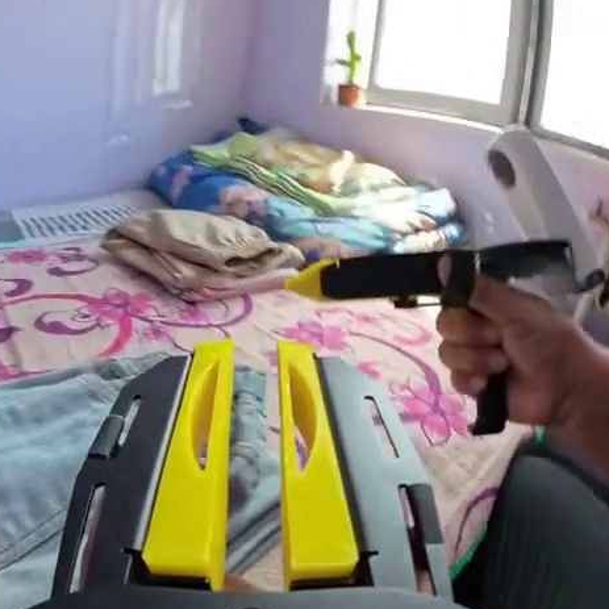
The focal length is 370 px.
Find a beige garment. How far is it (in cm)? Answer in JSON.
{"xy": [179, 250], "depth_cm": 72.2}
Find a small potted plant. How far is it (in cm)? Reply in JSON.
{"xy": [350, 96], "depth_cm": 135.8}
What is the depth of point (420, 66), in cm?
114.5
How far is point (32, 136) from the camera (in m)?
1.191
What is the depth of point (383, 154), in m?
1.303
